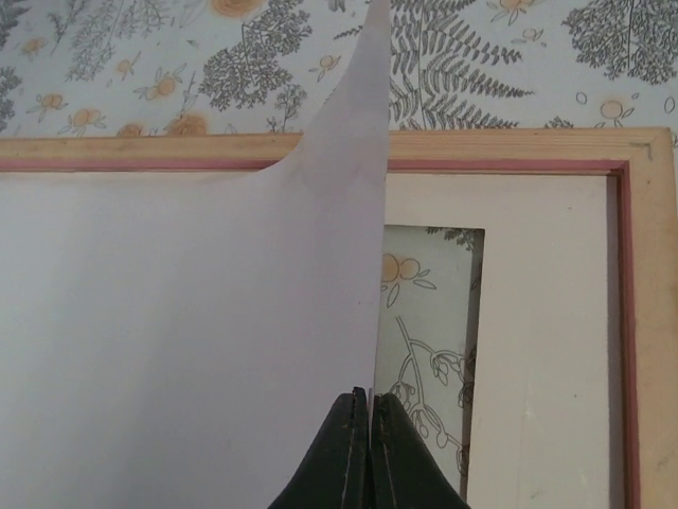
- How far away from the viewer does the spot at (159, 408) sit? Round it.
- 21 centimeters
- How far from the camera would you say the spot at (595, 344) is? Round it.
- 17 centimeters
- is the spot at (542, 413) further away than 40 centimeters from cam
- no
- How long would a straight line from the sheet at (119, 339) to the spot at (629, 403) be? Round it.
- 22 centimeters
